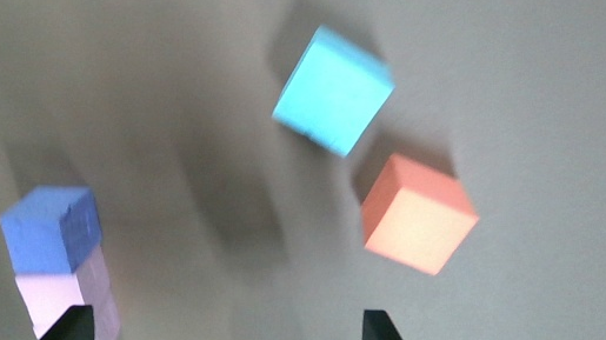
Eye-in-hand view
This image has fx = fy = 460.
**Should a hand pushing the orange-red block at pixel [420, 214] toward the gripper rest on its right side, camera's view?**
yes

**If the frame stays fixed, which way must the picture move to put the orange-red block at pixel [420, 214] in the centre, right or left?**
left

**Are both of these false from the camera's view: 'the blue block at pixel [339, 85] is left of the gripper' and 'the gripper is right of the blue block at pixel [339, 85]'?**
yes

